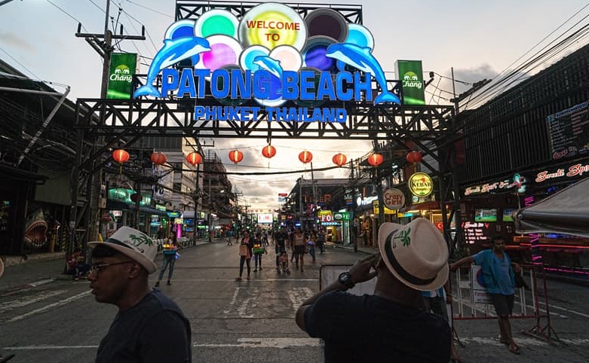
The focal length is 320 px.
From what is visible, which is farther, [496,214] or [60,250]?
[60,250]

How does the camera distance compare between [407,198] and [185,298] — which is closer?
[185,298]

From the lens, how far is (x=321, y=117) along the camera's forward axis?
42.5 feet

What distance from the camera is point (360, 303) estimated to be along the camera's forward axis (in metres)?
1.67

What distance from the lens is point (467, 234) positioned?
710 inches

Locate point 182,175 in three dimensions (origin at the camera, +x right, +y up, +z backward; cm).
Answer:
(-1728, 89, -4795)

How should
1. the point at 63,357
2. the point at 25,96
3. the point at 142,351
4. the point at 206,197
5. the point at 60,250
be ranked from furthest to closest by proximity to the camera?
the point at 206,197
the point at 60,250
the point at 25,96
the point at 63,357
the point at 142,351

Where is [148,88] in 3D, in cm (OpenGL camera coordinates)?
(-593, 376, -1250)

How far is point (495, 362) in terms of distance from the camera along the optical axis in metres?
4.92

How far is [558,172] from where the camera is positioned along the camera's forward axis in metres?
12.2

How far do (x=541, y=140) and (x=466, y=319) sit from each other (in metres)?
10.2

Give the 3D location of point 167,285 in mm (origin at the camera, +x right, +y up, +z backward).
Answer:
(-4405, -3588, -10714)

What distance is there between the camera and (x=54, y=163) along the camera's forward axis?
17.6m

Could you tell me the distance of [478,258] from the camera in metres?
5.92

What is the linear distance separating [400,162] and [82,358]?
19009mm

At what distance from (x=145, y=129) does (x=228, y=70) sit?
4.09 metres

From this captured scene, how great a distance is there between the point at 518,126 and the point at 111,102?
56.9ft

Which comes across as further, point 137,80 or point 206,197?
point 206,197

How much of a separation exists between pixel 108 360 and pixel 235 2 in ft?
56.2

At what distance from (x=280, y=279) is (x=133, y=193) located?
20.4 m

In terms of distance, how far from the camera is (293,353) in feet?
16.6

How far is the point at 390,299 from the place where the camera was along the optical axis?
1.73 meters

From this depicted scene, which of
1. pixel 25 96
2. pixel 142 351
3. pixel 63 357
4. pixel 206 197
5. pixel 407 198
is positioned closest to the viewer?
pixel 142 351
